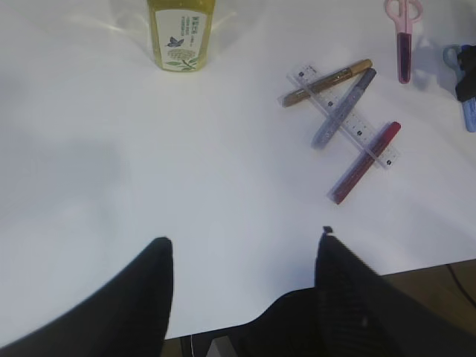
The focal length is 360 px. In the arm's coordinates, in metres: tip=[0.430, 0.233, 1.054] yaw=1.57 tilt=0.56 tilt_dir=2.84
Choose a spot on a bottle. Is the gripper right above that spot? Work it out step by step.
Bottle: at (181, 22)
Where the gripper would land: (192, 237)
Error right in the image ~ -0.021 m
Error up in the image ~ 0.187 m
Image right, in the arm's axes = (cos(yaw), sin(yaw)) = (cos(1.57), sin(1.57)) = (0.001, 1.000)
Image up, in the arm's axes = (-sin(yaw), cos(yaw)) = (-1.000, 0.001)
Move = error right * image right + error up * image up = -0.021 * (0.001, 1.000) + 0.187 * (-1.000, 0.001) = (-0.187, -0.021) m
Target = tip + move = (0.430, 0.233) + (-0.187, -0.021) = (0.243, 0.212) m
Length of the move = sqrt((-0.187)**2 + (-0.021)**2) = 0.188 m
Lined up (within 0.02 m)? 0.188 >= 0.02, so no
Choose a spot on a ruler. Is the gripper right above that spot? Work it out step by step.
Ruler: at (303, 76)
Where the gripper would land: (192, 237)
Error right in the image ~ 0.128 m
Error up in the image ~ 0.194 m
Image right, in the arm's axes = (cos(yaw), sin(yaw)) = (cos(1.57), sin(1.57)) = (0.001, 1.000)
Image up, in the arm's axes = (-sin(yaw), cos(yaw)) = (-1.000, 0.001)
Move = error right * image right + error up * image up = 0.128 * (0.001, 1.000) + 0.194 * (-1.000, 0.001) = (-0.194, 0.128) m
Target = tip + move = (0.430, 0.233) + (-0.194, 0.128) = (0.236, 0.361) m
Length of the move = sqrt((-0.194)**2 + 0.128**2) = 0.232 m
Lined up (within 0.02 m)? 0.232 >= 0.02, so no
